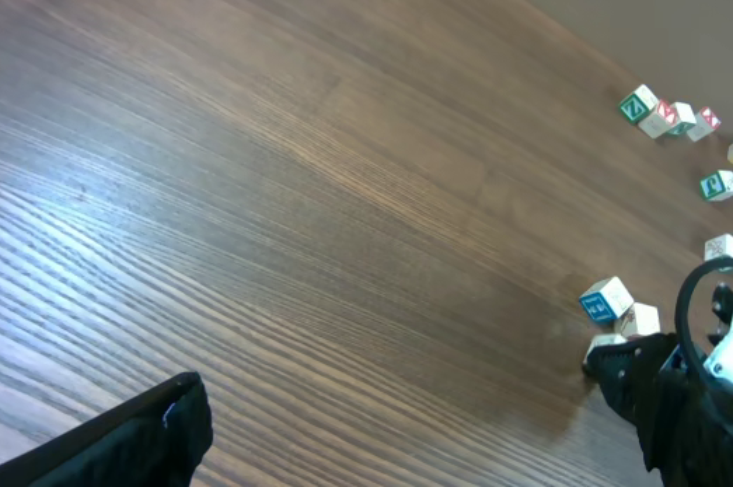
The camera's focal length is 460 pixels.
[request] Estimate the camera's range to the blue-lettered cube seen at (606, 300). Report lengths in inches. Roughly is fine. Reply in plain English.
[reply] That's 16 in.
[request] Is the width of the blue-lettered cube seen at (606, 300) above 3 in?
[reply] No.
